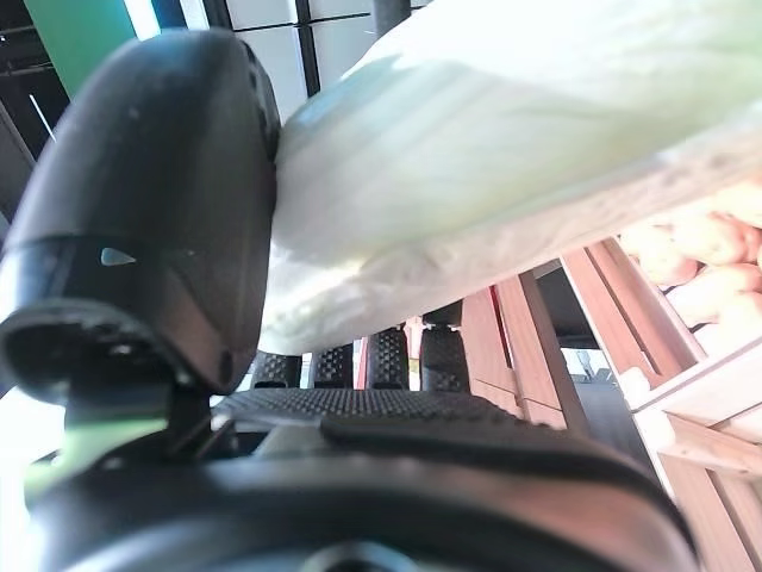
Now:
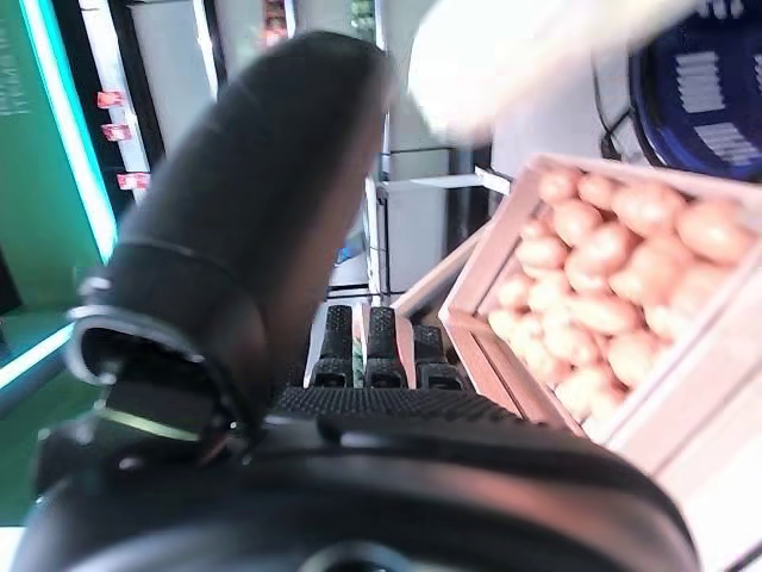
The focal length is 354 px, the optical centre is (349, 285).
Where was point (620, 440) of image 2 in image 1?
out of view
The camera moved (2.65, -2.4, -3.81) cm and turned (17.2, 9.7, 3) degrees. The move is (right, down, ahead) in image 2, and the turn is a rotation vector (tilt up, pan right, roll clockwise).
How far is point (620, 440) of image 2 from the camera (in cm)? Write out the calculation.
Same point in image 1: out of view, so can't triangulate
Depth by eye ≈ 34.9 cm
